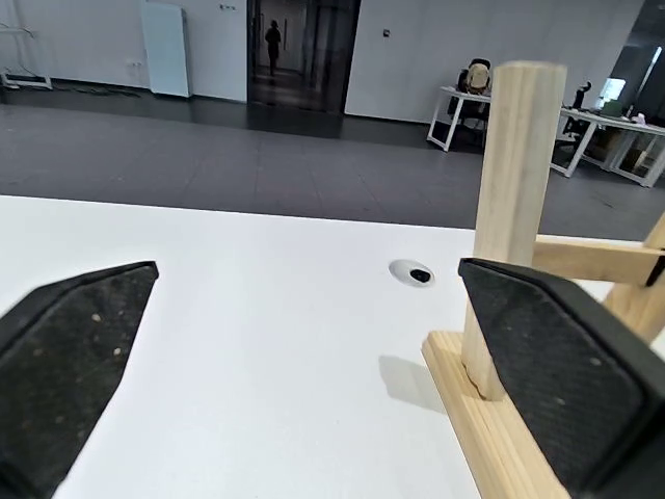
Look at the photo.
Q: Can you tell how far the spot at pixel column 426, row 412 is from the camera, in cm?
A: roughly 26.1 cm
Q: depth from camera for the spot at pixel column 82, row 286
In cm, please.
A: roughly 6.7 cm
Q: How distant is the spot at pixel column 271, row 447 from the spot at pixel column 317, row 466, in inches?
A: roughly 1.3 in
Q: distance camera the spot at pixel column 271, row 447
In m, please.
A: roughly 0.222 m
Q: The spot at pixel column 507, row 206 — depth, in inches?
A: roughly 7.6 in
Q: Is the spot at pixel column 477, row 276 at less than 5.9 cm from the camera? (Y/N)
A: N
